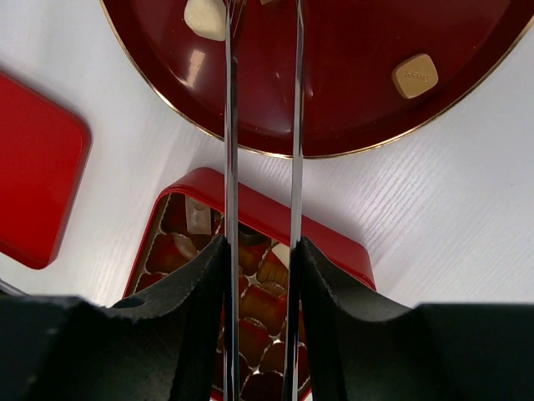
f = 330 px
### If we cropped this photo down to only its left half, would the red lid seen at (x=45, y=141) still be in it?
Yes

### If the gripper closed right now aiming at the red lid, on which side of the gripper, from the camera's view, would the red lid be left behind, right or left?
Left

